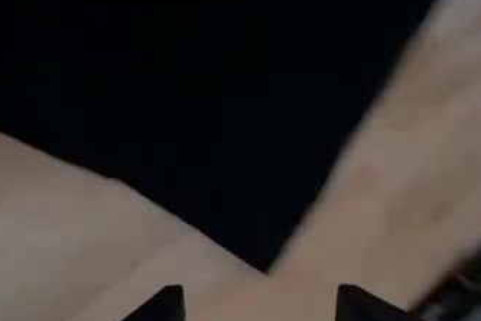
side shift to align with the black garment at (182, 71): 0.042 metres to the left.
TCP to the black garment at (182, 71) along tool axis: 0.256 metres.
